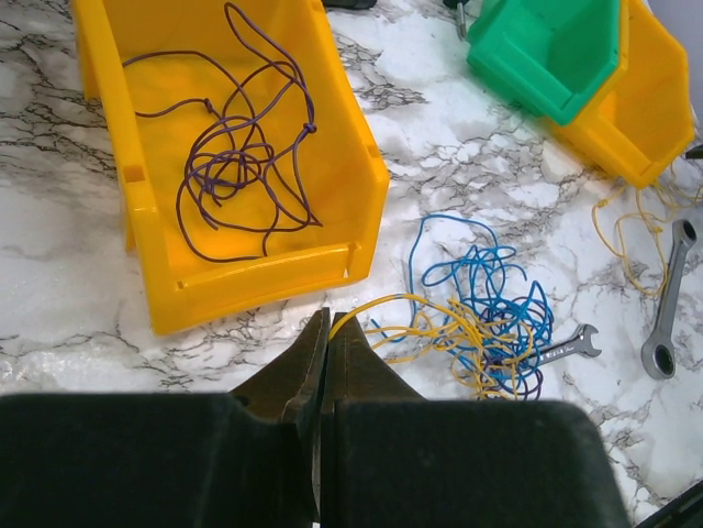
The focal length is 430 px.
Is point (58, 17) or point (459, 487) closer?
point (459, 487)

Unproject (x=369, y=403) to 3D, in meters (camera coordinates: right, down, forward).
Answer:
(0.001, 0.010, 0.033)

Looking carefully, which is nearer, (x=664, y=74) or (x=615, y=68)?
(x=615, y=68)

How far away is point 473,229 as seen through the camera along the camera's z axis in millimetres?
352

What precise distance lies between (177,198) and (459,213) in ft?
0.712

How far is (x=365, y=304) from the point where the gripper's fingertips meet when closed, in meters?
0.124

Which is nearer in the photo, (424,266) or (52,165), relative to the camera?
(52,165)

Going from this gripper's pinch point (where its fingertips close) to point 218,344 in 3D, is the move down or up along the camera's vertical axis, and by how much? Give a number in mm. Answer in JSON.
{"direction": "down", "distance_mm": 22}

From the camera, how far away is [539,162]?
1.387ft

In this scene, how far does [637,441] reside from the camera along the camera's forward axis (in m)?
0.372

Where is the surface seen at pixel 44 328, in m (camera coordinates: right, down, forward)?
(-0.145, 0.028, 0.198)

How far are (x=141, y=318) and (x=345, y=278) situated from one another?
0.109 metres

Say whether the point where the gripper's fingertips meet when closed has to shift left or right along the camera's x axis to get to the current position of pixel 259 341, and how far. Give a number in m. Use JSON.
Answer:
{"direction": "left", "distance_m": 0.047}

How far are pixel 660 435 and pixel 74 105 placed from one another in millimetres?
522

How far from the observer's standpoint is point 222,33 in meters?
0.257

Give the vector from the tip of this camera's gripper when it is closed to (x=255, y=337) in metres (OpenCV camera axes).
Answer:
(-0.050, 0.020, 0.094)

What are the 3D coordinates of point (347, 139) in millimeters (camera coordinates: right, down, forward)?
(-4, -68, 225)

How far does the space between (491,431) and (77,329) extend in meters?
0.225

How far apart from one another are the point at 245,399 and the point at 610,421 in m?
0.389

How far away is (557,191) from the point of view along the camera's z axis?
423 mm

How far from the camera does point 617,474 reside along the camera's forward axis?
0.348 m

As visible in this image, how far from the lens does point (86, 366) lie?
7.95 inches

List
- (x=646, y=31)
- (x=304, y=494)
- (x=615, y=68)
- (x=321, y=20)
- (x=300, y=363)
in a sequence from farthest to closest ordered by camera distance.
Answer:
(x=646, y=31) > (x=615, y=68) > (x=321, y=20) > (x=300, y=363) > (x=304, y=494)

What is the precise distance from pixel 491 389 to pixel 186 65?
299mm

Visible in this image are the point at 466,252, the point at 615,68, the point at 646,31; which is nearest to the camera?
the point at 466,252

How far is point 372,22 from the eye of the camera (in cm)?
36.7

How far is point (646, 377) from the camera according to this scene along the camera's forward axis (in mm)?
404
